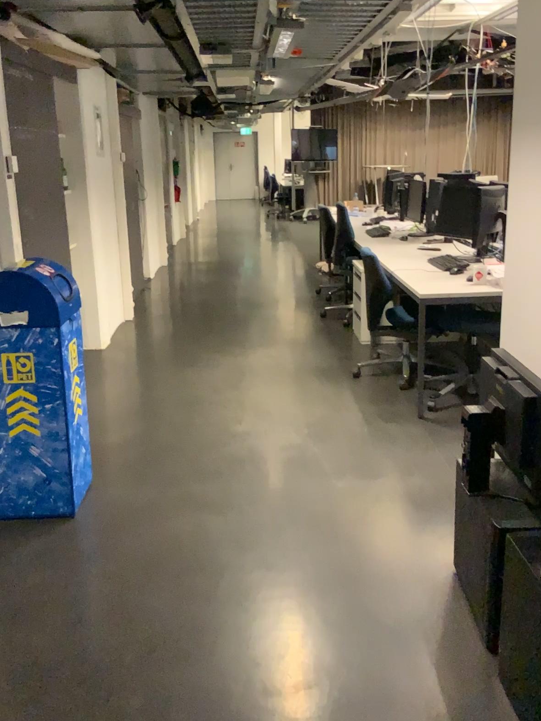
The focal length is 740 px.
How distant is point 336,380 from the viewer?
4916 millimetres

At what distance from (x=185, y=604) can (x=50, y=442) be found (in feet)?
3.22

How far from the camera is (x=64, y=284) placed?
10.8ft

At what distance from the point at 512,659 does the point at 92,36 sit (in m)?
3.85

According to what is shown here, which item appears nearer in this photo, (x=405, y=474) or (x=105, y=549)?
(x=105, y=549)

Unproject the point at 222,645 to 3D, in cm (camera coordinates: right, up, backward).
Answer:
(-15, -90, -237)

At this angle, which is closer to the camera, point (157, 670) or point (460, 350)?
point (157, 670)

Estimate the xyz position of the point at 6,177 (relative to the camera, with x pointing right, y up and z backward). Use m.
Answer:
(-1.17, 0.81, -3.20)

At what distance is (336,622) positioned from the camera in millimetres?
2476

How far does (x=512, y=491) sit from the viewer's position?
7.57 feet

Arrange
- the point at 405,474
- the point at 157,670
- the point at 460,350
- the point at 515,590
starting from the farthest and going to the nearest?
the point at 460,350 > the point at 405,474 > the point at 157,670 > the point at 515,590

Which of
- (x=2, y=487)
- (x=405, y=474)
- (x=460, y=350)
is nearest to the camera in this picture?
(x=2, y=487)

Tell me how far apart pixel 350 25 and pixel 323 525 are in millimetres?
2546

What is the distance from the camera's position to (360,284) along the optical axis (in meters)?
4.91

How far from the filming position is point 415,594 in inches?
103

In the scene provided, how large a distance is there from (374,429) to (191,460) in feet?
3.45

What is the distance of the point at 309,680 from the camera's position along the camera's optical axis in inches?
87.3

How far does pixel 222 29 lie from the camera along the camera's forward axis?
11.5ft

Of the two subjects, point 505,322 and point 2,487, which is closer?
point 505,322

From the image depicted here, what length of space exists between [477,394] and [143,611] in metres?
1.35

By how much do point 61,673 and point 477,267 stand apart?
10.3ft

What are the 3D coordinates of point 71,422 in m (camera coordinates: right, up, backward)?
(-0.86, -0.27, -3.18)

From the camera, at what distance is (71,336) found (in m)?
3.21
